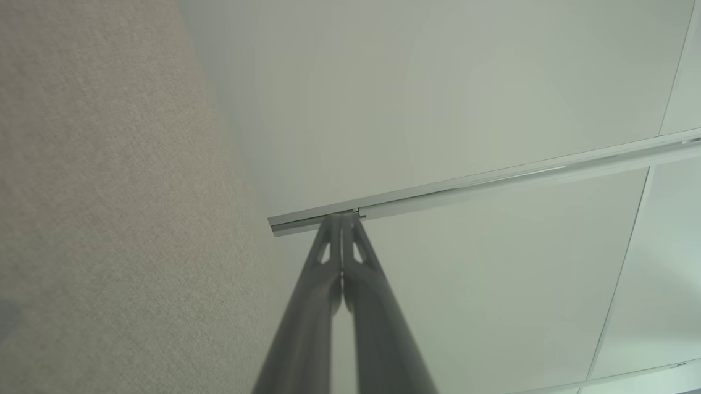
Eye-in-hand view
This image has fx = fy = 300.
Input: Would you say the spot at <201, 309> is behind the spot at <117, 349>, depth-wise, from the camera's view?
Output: Yes.
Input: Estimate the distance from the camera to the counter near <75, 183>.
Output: 0.149 m.
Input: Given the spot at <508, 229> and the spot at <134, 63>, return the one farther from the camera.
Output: The spot at <508, 229>.
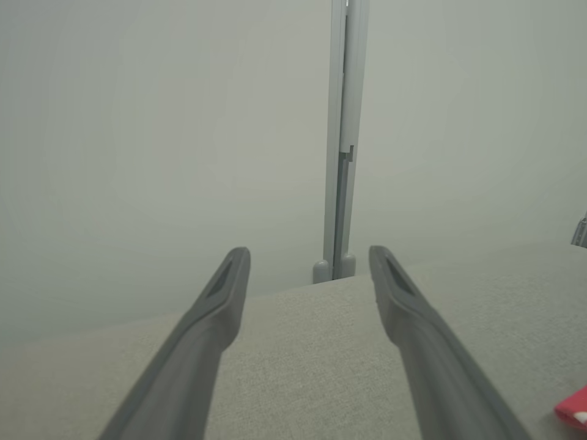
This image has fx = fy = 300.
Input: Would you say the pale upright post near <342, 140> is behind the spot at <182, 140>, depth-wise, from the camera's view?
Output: Yes.
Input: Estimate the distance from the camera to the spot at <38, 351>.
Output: 0.299 m.
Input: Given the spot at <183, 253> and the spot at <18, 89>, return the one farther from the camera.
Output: The spot at <183, 253>.
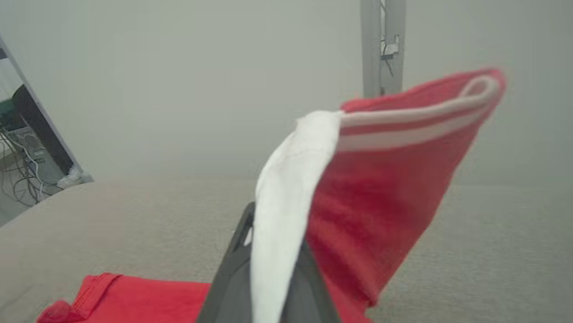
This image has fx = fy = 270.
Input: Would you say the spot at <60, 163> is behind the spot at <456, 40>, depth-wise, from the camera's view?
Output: Yes.
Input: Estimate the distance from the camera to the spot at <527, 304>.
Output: 0.198 m.
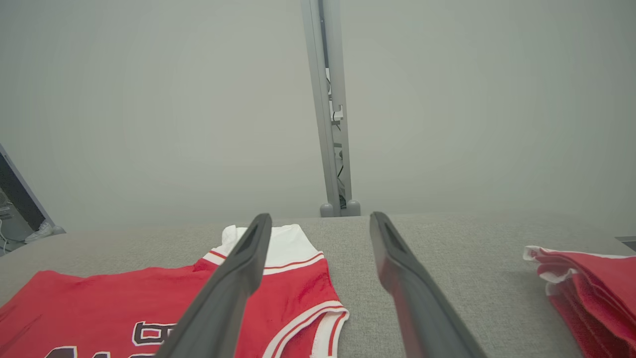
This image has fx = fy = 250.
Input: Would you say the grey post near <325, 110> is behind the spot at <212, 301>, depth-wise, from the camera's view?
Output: Yes.
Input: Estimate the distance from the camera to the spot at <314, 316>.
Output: 0.224 m.
